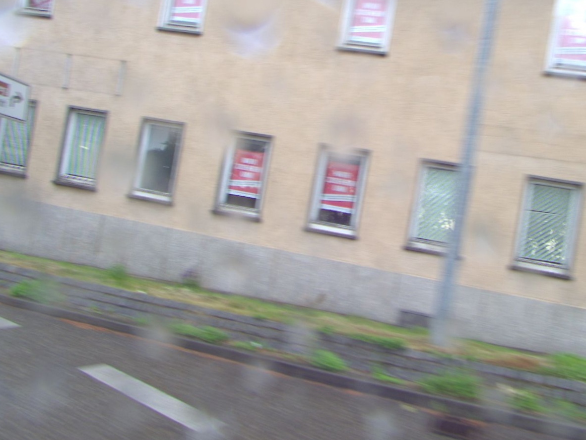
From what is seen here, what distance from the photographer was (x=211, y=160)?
9.49 metres

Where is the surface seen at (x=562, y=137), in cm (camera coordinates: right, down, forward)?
(440, -131, 750)

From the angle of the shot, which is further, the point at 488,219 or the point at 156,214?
the point at 156,214

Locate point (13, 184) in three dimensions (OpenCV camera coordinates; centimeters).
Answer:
(-555, -68, 1077)

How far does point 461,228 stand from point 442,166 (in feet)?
10.0

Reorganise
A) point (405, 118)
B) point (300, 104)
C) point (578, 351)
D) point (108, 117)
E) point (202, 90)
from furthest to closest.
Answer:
point (108, 117)
point (202, 90)
point (300, 104)
point (405, 118)
point (578, 351)

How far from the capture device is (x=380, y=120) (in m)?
8.49

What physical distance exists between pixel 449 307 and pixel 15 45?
10.4 meters

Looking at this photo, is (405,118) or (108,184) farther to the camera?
(108,184)

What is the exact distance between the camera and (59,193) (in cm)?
1054

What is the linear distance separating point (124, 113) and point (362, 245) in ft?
17.4

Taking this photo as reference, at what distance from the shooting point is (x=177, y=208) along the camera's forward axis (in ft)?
31.8

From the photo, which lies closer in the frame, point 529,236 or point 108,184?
point 529,236

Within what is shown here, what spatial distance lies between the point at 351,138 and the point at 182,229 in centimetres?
359

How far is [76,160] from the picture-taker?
10.6 metres

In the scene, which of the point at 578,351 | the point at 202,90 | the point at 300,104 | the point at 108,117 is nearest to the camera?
the point at 578,351

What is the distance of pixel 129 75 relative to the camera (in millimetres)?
10122

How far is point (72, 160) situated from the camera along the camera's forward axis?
34.8 ft

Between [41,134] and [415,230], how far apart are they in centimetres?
772

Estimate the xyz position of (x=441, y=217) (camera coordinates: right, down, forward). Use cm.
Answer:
(256, -5, 815)

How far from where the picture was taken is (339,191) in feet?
28.9

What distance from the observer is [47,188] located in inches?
418

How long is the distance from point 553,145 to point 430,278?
9.61 feet
